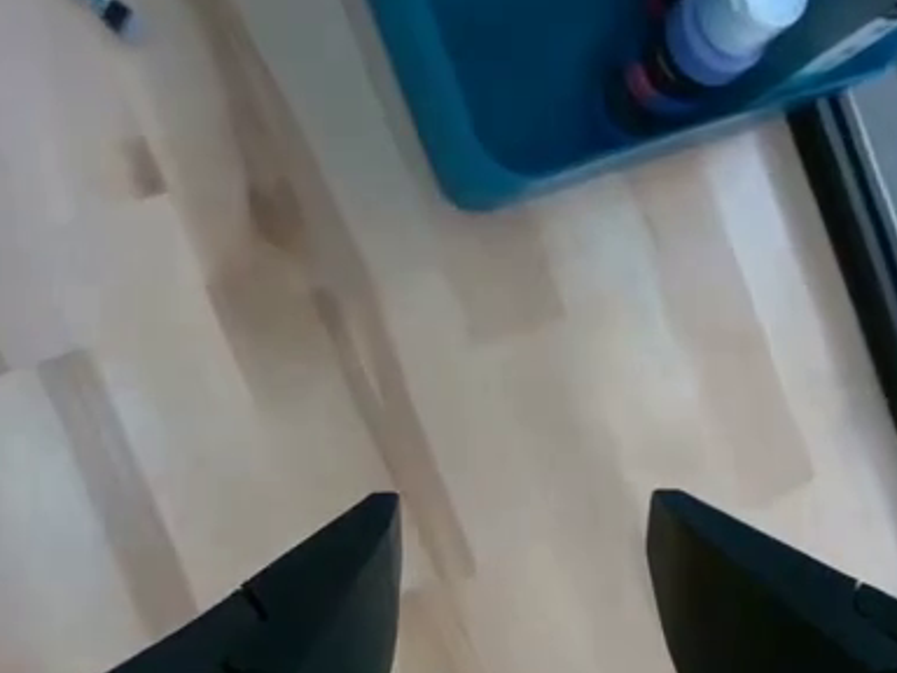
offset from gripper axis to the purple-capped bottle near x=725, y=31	right 71 millimetres, up 81 millimetres
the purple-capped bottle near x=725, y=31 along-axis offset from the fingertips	174 millimetres
